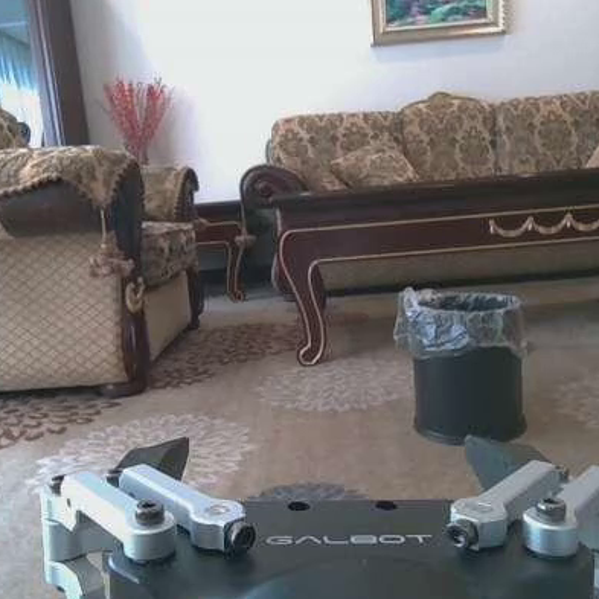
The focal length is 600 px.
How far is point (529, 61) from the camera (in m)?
3.595
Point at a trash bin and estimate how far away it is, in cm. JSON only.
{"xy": [464, 337], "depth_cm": 109.2}
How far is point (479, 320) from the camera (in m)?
1.099
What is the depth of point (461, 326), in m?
1.099
